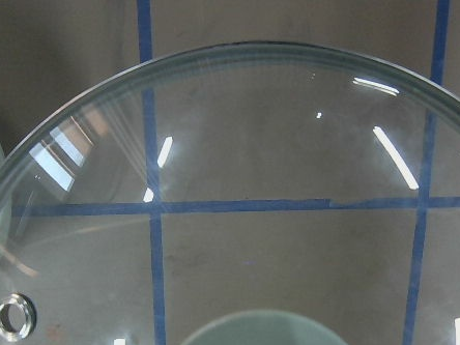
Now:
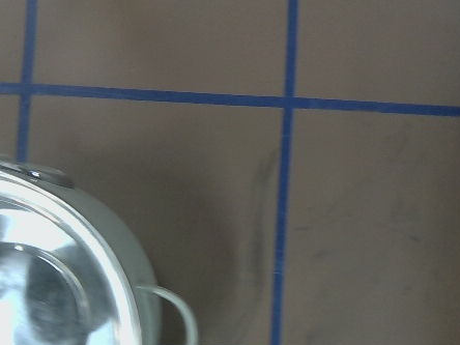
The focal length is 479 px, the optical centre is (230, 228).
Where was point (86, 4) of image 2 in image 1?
out of view
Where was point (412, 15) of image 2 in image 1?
out of view
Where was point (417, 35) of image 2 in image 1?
out of view
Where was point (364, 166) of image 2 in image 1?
out of view
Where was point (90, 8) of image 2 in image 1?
out of view
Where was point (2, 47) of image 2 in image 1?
out of view
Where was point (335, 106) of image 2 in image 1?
out of view
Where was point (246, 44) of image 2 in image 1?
out of view
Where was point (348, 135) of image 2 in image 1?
out of view
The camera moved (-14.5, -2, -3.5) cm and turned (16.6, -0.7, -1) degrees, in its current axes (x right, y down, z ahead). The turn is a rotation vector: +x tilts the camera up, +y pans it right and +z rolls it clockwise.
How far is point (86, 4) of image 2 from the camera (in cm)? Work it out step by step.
Same point in image 1: out of view, so can't triangulate
Estimated depth ≈ 42.6 cm
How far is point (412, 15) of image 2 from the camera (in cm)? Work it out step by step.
Same point in image 1: out of view, so can't triangulate
Estimated depth ≈ 43.9 cm
